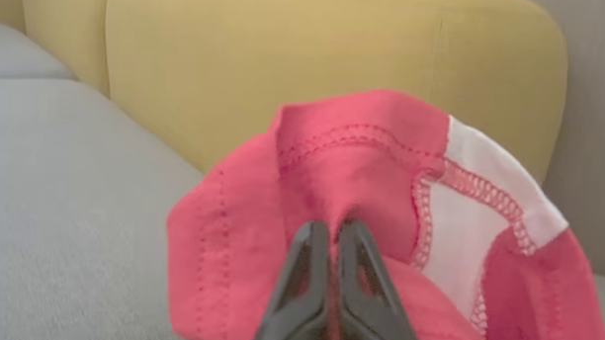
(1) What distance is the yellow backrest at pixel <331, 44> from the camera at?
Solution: 58.5 cm
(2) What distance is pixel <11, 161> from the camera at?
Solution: 72.7 cm
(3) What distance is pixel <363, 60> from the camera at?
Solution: 54.6 cm
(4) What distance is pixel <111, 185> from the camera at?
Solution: 68.1 cm
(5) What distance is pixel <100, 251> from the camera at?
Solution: 52.7 cm
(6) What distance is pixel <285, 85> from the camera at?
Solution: 66.0 cm
